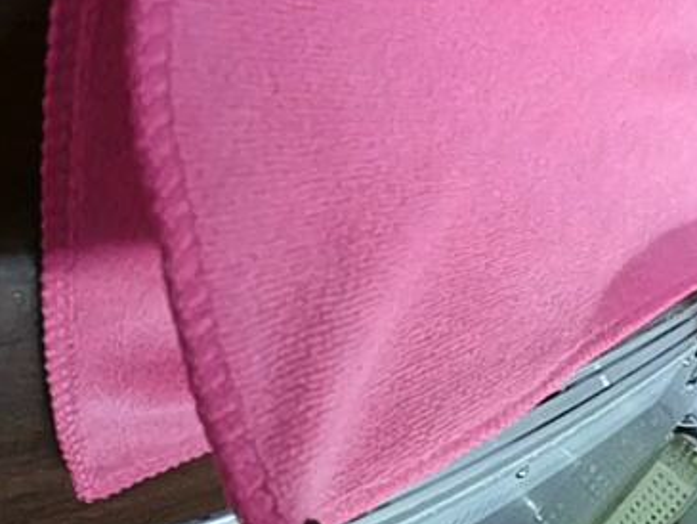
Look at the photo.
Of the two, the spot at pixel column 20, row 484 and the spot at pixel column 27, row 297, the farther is the spot at pixel column 20, row 484.
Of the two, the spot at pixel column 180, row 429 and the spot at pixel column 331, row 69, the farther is the spot at pixel column 180, row 429.
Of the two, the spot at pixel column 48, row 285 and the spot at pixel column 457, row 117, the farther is the spot at pixel column 457, row 117.
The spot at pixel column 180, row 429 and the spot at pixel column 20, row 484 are 45 millimeters apart.
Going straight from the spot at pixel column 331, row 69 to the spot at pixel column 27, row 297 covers 73 millimeters.
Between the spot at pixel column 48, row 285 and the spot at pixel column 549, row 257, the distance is 156 millimeters.
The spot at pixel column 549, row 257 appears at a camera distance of 207 millimeters.
